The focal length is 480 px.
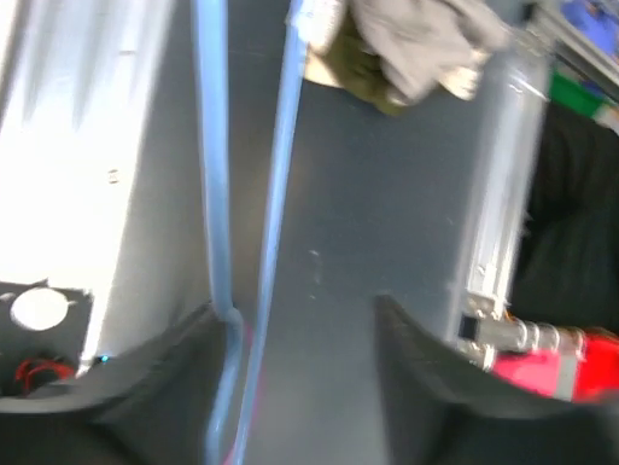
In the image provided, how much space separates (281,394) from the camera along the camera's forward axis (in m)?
0.449

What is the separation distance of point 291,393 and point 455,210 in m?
0.288

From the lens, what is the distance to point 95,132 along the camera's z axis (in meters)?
0.351

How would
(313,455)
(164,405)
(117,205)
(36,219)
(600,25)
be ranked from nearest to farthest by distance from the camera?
(164,405) → (36,219) → (117,205) → (313,455) → (600,25)

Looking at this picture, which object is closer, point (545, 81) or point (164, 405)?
point (164, 405)

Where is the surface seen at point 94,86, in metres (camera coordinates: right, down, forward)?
(-0.155, -0.105, 0.349)

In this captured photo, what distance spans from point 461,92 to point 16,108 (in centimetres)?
40.1

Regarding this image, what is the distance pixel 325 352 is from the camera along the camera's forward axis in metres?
0.474

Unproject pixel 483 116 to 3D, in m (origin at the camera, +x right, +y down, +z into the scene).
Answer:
(0.215, -0.143, 0.584)

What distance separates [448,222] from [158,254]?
0.338 metres

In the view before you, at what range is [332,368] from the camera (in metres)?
0.480

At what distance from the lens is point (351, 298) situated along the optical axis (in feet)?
1.603

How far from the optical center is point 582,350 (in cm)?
68.9

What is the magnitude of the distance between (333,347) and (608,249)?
2.000 feet

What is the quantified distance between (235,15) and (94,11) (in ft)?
0.365

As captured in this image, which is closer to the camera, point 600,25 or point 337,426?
point 337,426

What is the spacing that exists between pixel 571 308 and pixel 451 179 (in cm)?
38.7

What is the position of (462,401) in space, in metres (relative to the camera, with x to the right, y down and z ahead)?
(0.022, 0.025, 0.068)

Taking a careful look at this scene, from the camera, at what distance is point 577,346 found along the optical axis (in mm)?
685

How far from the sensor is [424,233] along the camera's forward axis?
53.9cm

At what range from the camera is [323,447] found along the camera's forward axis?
18.90 inches

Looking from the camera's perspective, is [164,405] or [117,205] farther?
[117,205]

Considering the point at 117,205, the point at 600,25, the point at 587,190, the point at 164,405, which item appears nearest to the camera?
the point at 164,405
